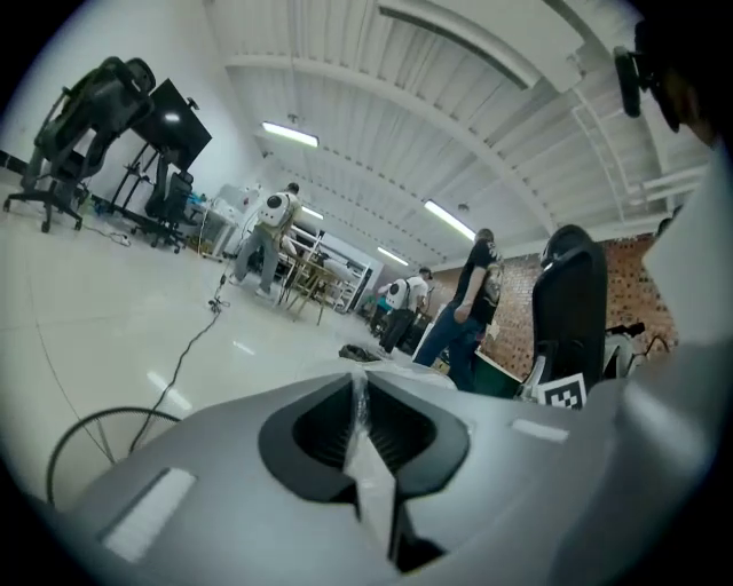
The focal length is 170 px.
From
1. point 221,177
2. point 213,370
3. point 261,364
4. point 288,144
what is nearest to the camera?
point 213,370

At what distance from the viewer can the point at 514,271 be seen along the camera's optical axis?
236.3 cm

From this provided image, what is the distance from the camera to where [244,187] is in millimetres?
3428

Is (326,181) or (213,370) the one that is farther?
(326,181)

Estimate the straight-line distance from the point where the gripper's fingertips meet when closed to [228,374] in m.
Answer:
0.791

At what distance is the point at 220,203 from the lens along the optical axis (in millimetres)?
2273

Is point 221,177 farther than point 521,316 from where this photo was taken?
Yes

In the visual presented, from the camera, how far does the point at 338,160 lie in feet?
9.999

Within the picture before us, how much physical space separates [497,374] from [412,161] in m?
3.198

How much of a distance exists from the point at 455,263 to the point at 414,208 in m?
1.942

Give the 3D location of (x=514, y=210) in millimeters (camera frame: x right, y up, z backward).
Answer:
(2451, 1300, -2095)

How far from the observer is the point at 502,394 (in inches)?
50.16

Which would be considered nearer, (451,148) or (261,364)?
(261,364)

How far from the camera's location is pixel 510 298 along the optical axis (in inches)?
88.52

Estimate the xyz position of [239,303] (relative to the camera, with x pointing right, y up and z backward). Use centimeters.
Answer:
(-116.1, -12.6, -144.6)

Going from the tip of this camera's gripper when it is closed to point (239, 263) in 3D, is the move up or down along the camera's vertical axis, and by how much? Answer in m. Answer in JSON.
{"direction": "up", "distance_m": 0.400}

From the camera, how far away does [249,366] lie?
714 mm

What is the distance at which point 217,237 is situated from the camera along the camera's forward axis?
103.73 inches

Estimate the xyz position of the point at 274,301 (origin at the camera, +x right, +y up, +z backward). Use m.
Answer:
(-1.254, -0.156, -2.314)

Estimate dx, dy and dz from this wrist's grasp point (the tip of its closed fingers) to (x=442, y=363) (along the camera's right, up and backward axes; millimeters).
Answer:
(1261, -1098, -2360)

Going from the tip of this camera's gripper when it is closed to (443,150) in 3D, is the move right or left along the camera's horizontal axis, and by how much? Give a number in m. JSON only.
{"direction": "right", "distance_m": 1.155}

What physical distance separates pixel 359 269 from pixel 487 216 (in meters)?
3.960

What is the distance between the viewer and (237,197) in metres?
2.907

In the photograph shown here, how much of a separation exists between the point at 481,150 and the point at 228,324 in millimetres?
2994

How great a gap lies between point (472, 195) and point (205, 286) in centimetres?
380.9

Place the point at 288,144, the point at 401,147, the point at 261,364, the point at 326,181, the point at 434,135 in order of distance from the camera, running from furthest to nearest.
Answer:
the point at 326,181, the point at 288,144, the point at 401,147, the point at 434,135, the point at 261,364

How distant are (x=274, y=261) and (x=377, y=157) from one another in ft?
8.213
